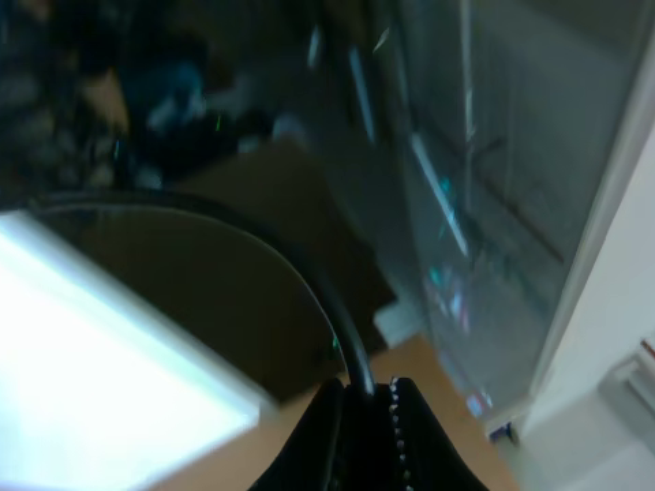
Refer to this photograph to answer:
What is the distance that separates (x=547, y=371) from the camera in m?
1.949

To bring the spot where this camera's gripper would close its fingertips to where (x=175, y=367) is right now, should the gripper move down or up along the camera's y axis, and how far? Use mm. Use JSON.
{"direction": "down", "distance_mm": 164}

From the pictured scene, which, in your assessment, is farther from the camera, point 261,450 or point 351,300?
point 351,300

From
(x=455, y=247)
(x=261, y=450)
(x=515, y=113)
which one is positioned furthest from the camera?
(x=455, y=247)

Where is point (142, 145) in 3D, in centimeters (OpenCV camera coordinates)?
(-101.9, -55.8, 256.5)

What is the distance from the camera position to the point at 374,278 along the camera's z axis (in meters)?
1.126

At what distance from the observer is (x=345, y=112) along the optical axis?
10.934 ft

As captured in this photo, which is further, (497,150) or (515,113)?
(497,150)

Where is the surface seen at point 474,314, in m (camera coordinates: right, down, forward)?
(1.214, 0.569, 3.563)

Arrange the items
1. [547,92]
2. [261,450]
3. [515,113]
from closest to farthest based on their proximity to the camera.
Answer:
[261,450] < [547,92] < [515,113]

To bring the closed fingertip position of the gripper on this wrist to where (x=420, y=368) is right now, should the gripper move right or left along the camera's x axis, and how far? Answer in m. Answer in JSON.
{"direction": "right", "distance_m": 0.199}

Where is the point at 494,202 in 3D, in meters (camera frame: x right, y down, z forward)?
(1.201, -0.309, 3.080)

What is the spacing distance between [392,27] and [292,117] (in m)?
0.968

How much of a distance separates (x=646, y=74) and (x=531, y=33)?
5.150 ft

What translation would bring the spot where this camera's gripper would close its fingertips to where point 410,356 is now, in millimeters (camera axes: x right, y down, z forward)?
(179, 217, 891)

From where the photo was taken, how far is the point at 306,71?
3036 mm

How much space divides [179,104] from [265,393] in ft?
6.753

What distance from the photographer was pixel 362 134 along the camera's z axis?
11.406ft

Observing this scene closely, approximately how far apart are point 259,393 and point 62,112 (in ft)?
6.638

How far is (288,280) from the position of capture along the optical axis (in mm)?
1216

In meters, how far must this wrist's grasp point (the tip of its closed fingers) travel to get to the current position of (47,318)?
0.578

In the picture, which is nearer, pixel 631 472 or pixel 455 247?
pixel 631 472

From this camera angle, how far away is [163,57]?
2.445 m

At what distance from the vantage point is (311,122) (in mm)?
3180

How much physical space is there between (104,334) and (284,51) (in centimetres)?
265.5

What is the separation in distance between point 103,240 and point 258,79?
1.711 meters

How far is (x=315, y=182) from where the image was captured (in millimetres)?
1396
